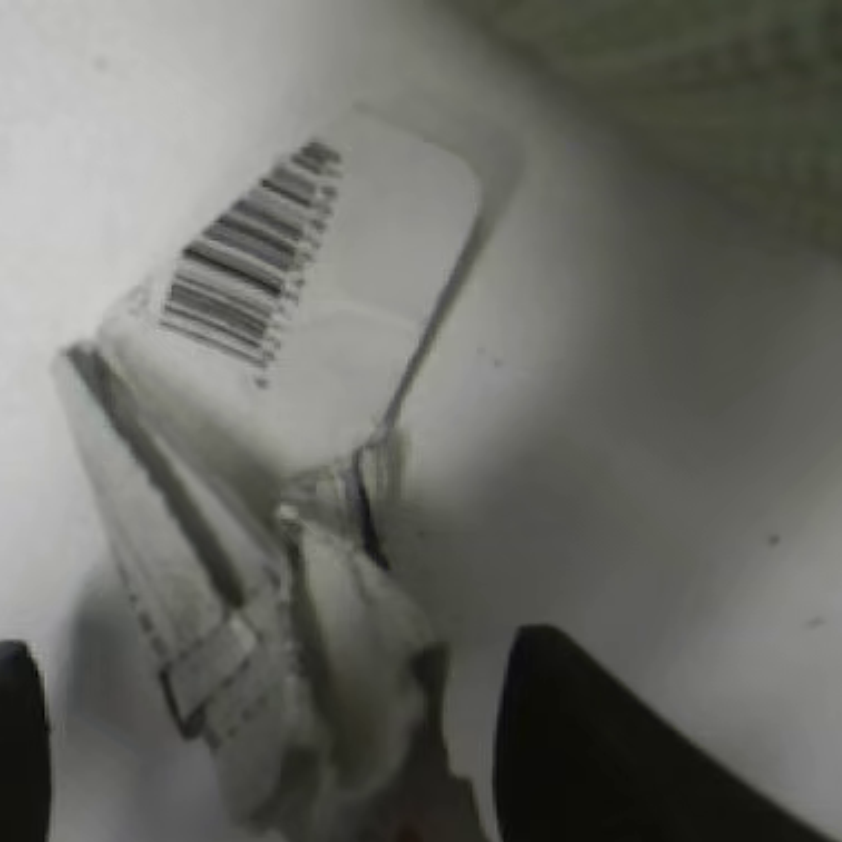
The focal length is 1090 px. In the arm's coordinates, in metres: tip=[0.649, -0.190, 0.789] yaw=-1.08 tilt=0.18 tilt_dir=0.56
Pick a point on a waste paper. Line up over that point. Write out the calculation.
Waste paper: at (284, 602)
Spot straight below the gripper: (275, 723)
Gap right in the image ≈ 0.000 m
Gap up in the image ≈ 0.016 m
Image right, in the arm's axes = (cos(yaw), sin(yaw)) = (cos(-1.08), sin(-1.08)) = (0.471, -0.882)
Image up, in the arm's axes = (-sin(yaw), cos(yaw)) = (0.882, 0.471)
Move = gap right * image right + gap up * image up = 0.000 * (0.471, -0.882) + 0.016 * (0.882, 0.471) = (0.014, 0.008) m
Goal = tip + move = (0.649, -0.190) + (0.014, 0.008) = (0.663, -0.182) m
Length of the move = sqrt(0.014^2 + 0.008^2) = 0.016 m
Lined up before the move (within 0.02 m)? 0.016 < 0.02, so yes
